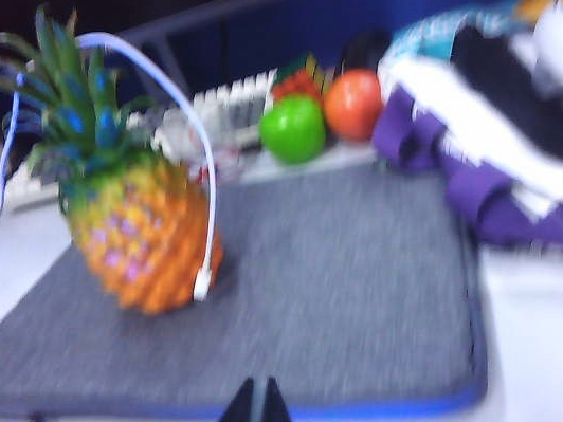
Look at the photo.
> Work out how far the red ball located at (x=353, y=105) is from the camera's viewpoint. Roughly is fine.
Approximately 54 cm
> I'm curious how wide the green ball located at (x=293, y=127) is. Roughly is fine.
Approximately 8 cm
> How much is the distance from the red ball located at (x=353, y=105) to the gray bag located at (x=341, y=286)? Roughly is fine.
Approximately 26 cm
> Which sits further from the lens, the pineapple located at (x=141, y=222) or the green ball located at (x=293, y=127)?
The green ball
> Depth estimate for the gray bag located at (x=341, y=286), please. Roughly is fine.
Approximately 34 cm
